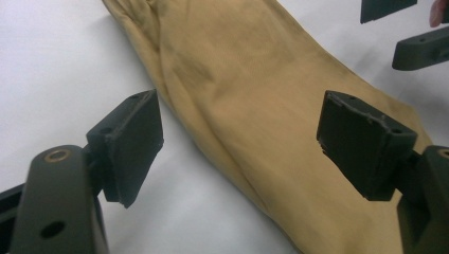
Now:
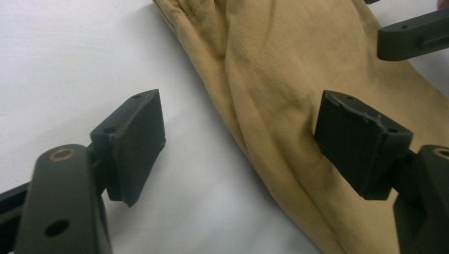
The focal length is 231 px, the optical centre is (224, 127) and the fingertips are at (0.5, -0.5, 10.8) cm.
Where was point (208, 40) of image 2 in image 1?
[148, 37]
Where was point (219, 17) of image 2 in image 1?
[155, 20]
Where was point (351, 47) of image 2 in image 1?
[263, 38]
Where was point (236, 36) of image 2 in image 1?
[164, 32]
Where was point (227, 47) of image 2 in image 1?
[160, 41]
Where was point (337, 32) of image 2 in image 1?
[248, 26]
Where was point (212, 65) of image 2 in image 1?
[151, 55]
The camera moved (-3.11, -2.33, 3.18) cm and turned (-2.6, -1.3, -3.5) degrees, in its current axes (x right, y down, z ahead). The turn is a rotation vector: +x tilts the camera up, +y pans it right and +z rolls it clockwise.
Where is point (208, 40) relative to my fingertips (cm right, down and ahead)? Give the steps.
Same point in image 1: (148, 37)
Lens distortion: small
Without the rotation = (148, 37) rotated by (2.6, 1.3, 3.5) degrees = (158, 21)
Disparity in x = 158 - 208 = -50 px
Pixels from centre = 158 - 224 = -66 px
Depth = (focal length · move right - pixels from centre · move ahead) / disparity = (231 · (-3.11) - (-66) · 3.18) / (-50) = (-718.41 - (-209.88)) / (-50) = -508.53 / (-50) = 10.2 cm
Right of the camera = (x - centre x) · depth / focal length = (208 - 224) · 10.2 / 231 = -0.7 cm
Down from the camera = (y - centre y) · depth / focal length = (40 - 127) · 10.2 / 231 = -3.8 cm
Offset = (right, down, depth) - fingertips = (-0.7, -3.8, 10.2) - (0.5, -0.5, 10.8) = (-1.2, -3.3, -0.6) cm
Between the fingers? no
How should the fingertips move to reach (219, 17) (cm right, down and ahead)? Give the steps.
Same point in image 1: (155, 20)
Lens distortion: small
Without the rotation = (155, 20) rotated by (2.6, 1.3, 3.5) degrees = (166, 4)
Disparity in x = 166 - 219 = -53 px
Pixels from centre = 166 - 224 = -58 px
Depth = (focal length · move right - pixels from centre · move ahead) / disparity = (231 · (-3.11) - (-58) · 3.18) / (-53) = (-718.41 - (-184.44)) / (-53) = -533.97 / (-53) = 10.1 cm
Right of the camera = (x - centre x) · depth / focal length = (219 - 224) · 10.1 / 231 = -0.2 cm
Down from the camera = (y - centre y) · depth / focal length = (17 - 127) · 10.1 / 231 = -4.8 cm
Offset = (right, down, depth) - fingertips = (-0.2, -4.8, 10.1) - (0.5, -0.5, 10.8) = (-0.7, -4.3, -0.7) cm
Between the fingers? no
